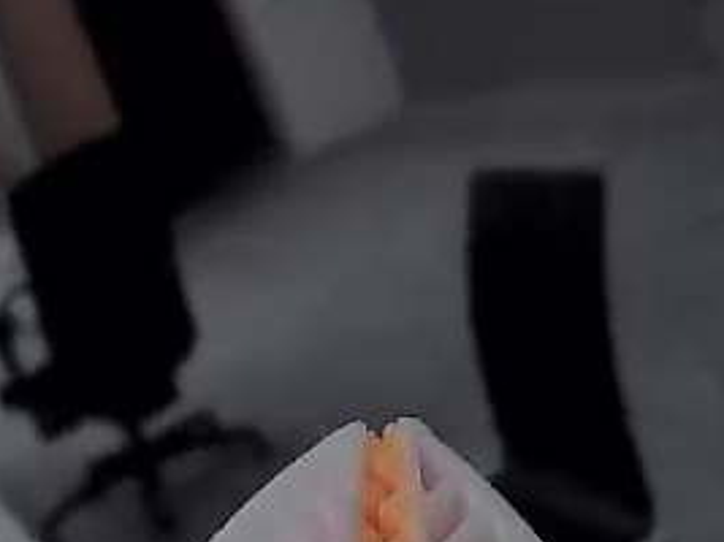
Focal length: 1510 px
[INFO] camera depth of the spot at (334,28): 5.89 meters
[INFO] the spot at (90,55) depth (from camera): 5.57 meters
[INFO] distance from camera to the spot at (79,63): 5.56 meters
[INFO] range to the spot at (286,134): 5.87 meters
